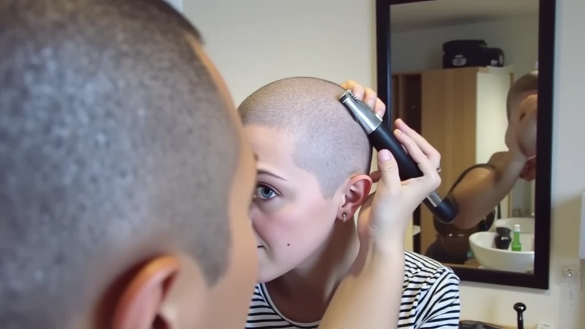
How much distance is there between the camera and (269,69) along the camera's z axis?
1.88m

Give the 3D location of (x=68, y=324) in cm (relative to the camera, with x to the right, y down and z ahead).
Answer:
(-14, 10, 31)

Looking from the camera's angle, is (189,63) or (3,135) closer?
(3,135)

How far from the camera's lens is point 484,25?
5.02 feet

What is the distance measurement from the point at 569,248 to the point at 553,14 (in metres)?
0.69

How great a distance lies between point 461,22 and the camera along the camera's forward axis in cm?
155

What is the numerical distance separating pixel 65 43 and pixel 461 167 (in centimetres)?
144

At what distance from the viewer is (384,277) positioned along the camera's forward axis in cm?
73

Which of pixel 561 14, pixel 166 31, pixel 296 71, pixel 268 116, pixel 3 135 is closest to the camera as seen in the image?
pixel 3 135

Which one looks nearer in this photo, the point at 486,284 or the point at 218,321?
the point at 218,321

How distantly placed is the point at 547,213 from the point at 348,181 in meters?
0.94

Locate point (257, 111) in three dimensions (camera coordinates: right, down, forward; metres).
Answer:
(-0.06, -0.09, 0.81)

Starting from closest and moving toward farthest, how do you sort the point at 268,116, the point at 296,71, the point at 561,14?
the point at 268,116 < the point at 561,14 < the point at 296,71

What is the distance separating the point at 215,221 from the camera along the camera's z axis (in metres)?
0.37

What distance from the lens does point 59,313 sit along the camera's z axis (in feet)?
1.00

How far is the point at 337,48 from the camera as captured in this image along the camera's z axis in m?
1.74

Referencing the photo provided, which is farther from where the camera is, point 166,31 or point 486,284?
point 486,284

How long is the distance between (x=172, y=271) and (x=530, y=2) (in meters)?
1.46

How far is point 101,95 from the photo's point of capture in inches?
12.2

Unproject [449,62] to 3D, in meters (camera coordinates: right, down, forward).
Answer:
(0.50, -0.32, 1.58)

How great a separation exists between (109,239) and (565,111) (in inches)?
57.9

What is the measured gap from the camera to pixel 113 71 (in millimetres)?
319
